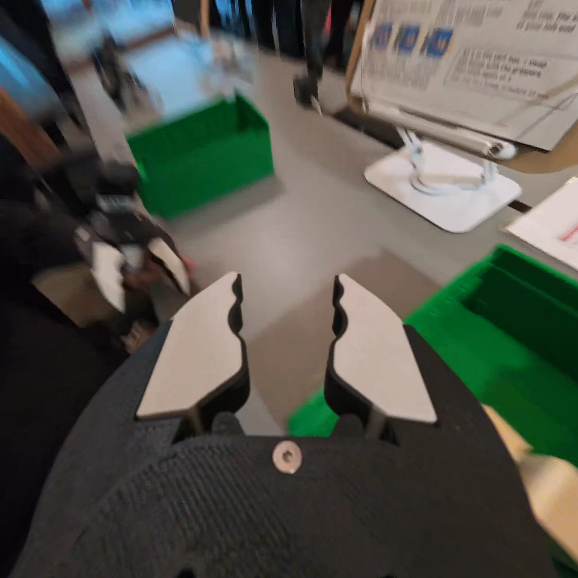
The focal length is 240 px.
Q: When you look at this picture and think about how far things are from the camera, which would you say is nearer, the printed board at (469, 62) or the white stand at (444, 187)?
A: the printed board
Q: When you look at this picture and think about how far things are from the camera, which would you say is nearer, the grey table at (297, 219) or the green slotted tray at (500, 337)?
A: the green slotted tray
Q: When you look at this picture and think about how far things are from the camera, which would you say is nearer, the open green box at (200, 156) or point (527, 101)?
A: point (527, 101)
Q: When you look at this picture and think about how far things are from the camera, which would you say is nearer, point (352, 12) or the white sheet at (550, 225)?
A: the white sheet at (550, 225)
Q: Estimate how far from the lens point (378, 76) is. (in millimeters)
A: approximately 350 mm
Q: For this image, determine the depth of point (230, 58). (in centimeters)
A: approximately 103.6 cm
